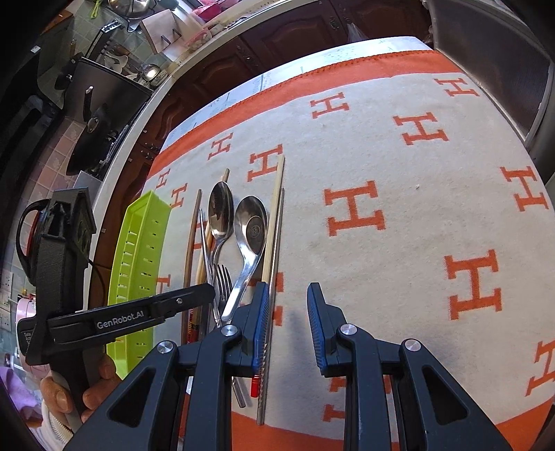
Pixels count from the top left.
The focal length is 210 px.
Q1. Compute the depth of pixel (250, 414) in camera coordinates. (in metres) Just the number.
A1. 0.144

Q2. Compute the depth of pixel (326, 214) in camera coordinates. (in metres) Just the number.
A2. 0.178

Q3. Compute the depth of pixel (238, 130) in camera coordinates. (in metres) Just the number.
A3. 0.294

